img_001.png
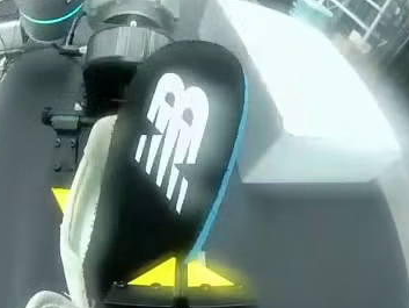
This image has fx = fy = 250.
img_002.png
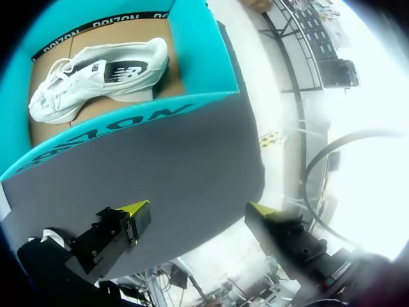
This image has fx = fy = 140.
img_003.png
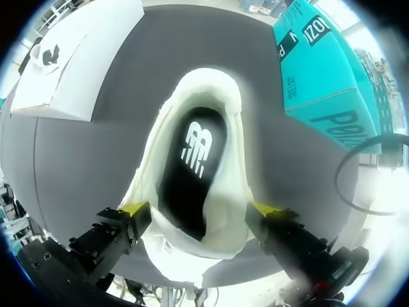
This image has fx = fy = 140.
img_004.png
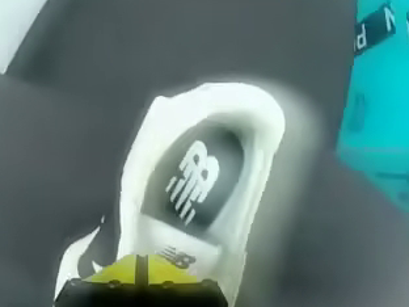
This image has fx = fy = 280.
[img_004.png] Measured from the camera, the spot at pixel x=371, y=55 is 266 mm away.
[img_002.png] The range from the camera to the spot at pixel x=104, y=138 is 212 mm.
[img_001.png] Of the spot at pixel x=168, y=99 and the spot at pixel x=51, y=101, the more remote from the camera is the spot at pixel x=51, y=101.
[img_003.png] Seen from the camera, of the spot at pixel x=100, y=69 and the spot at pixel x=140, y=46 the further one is the spot at pixel x=140, y=46.
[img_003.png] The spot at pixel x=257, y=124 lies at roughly 200 mm from the camera.
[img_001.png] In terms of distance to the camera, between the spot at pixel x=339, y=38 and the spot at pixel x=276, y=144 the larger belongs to the spot at pixel x=339, y=38.
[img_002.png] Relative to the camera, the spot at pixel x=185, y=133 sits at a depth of 288 mm.
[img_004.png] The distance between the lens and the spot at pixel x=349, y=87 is 295 mm.
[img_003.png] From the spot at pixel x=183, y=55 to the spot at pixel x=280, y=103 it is 192 mm.
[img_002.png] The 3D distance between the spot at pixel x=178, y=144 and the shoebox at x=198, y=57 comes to 176 mm.
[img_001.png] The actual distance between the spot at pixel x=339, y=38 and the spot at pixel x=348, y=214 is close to 2996 mm.
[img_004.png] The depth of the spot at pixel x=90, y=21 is 214 mm.
